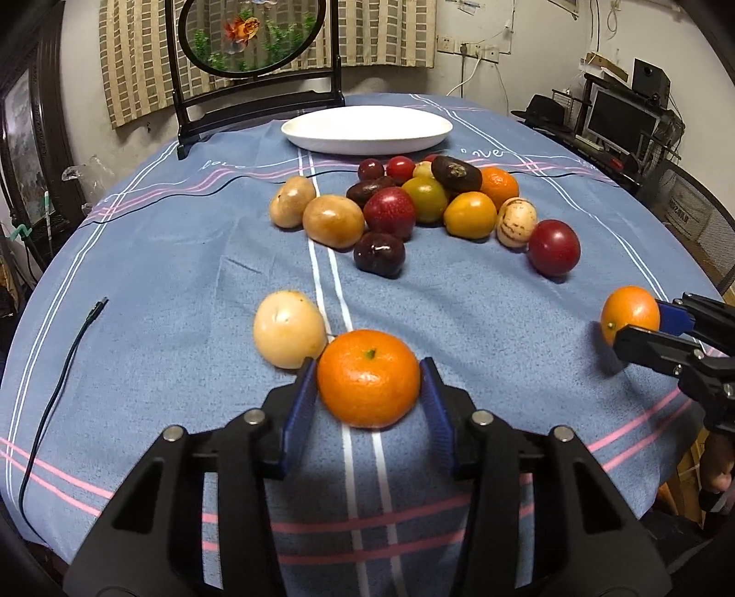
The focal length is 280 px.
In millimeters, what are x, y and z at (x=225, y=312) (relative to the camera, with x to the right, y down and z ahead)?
(-86, 13, 156)

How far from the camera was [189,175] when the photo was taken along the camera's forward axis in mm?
325

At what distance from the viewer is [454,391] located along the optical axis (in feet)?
0.31

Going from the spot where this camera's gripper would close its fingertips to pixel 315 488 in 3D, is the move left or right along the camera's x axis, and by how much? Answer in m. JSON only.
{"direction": "left", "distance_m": 0.020}

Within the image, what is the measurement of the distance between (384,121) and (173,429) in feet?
1.68

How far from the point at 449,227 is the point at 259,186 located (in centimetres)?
19.6

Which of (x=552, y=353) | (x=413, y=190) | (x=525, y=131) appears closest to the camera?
(x=552, y=353)

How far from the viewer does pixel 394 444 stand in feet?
0.35

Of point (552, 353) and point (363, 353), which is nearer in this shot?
point (363, 353)

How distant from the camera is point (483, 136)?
1.329 feet

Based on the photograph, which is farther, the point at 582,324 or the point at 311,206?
the point at 311,206

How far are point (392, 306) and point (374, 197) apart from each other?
0.09 meters

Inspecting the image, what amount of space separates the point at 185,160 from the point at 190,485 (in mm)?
517

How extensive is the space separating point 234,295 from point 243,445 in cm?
12.3

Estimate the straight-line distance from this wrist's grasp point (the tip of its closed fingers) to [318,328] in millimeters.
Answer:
29

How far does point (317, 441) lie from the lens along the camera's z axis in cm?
11.1

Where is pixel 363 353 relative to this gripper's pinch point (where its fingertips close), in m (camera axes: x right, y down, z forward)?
(-0.001, -0.011, -0.022)

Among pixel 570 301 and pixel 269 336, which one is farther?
pixel 570 301

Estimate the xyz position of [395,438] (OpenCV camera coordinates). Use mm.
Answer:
(12, 64, 110)

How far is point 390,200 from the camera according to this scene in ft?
0.63

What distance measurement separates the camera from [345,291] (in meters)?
0.17

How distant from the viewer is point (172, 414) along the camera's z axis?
113 mm

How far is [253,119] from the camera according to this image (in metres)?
0.51

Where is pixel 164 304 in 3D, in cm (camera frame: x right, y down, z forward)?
(-14.6, 0.9, 16.5)

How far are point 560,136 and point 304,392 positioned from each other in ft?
4.49

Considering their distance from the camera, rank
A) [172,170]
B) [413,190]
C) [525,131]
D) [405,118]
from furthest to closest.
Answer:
1. [525,131]
2. [405,118]
3. [172,170]
4. [413,190]

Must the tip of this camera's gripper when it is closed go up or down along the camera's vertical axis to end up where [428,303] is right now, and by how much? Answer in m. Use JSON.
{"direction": "up", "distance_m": 0.028}
